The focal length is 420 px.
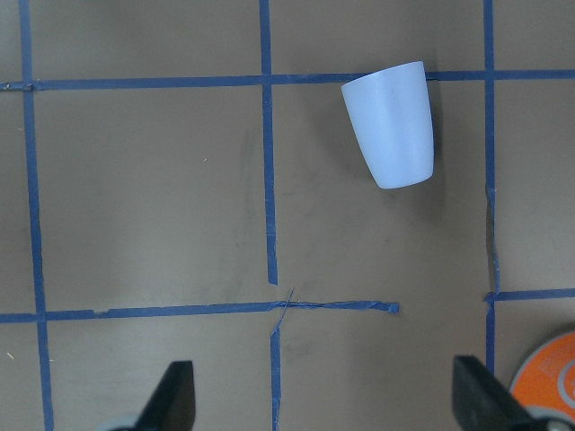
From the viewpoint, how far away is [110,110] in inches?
16.92

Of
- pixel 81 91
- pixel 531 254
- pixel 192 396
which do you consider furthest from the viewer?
pixel 531 254

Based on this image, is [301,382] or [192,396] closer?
[192,396]

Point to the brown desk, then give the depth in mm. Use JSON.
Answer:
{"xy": [144, 198], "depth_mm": 436}

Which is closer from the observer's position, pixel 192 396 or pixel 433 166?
pixel 192 396

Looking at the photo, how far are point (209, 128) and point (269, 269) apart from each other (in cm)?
16.1

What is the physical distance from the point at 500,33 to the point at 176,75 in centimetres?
34.6

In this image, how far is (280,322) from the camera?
449 millimetres

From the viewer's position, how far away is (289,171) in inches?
17.39

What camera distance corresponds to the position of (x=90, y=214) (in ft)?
1.425

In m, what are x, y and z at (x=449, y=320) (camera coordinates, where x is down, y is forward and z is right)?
(0.113, 0.456, 0.176)

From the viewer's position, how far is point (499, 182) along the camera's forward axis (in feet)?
1.484

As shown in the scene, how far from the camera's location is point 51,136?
16.87 inches

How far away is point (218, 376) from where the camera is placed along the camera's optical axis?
17.66 inches

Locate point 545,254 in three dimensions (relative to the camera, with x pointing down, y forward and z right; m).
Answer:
(0.041, 0.458, 0.283)

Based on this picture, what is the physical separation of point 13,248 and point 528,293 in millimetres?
554

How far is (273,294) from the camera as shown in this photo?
0.447 m

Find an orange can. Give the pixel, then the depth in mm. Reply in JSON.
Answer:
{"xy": [550, 381], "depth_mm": 415}

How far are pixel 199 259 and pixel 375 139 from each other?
0.218 metres
